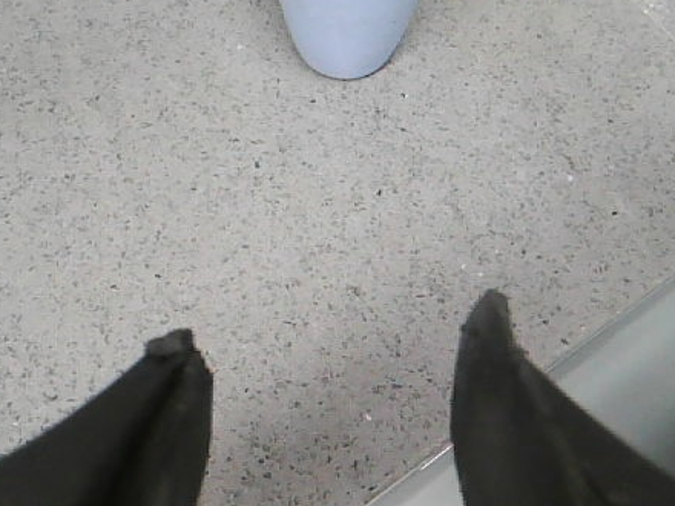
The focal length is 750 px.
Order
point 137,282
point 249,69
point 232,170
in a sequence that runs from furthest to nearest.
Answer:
1. point 249,69
2. point 232,170
3. point 137,282

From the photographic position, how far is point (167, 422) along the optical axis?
97 mm

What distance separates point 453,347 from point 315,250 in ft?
0.253

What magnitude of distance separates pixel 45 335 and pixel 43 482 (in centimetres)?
27.6

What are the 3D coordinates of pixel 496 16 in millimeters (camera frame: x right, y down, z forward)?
(88, -132, 413)

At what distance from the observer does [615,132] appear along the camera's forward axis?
1.261ft

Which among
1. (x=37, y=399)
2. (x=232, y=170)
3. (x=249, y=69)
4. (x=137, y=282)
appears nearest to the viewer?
(x=37, y=399)

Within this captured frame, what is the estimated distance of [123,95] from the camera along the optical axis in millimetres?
385

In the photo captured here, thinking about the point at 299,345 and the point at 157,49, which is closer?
the point at 299,345

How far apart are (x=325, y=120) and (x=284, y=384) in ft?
0.449

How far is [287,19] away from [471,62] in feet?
0.340

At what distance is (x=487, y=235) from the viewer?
35.9cm

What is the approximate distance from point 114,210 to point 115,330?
59 millimetres

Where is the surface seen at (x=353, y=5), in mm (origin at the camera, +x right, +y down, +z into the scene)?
(7, -108, 324)

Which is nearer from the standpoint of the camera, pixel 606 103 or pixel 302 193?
pixel 302 193

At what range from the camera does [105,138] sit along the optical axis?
37.5 cm

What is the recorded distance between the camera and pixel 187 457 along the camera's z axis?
109mm

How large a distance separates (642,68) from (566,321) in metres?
0.155

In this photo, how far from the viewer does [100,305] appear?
1.115 feet

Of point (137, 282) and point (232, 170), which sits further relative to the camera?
point (232, 170)

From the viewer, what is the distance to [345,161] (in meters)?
0.373

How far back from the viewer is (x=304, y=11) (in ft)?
1.115

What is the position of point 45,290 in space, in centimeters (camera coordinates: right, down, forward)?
(-13.1, 1.7, 34.2)
